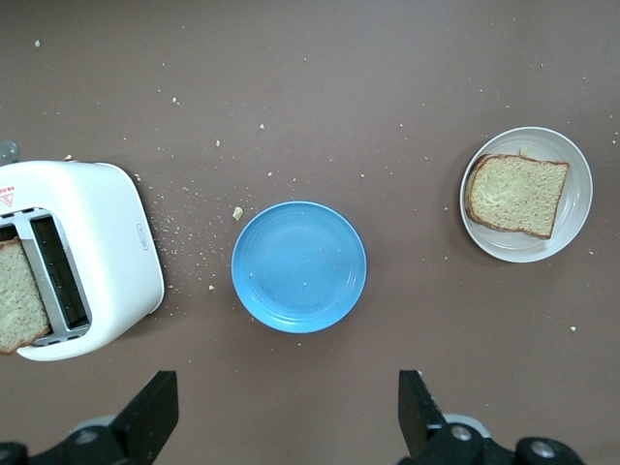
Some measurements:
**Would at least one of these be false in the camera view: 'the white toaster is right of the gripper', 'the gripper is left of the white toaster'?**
yes

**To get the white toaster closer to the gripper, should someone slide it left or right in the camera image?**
right

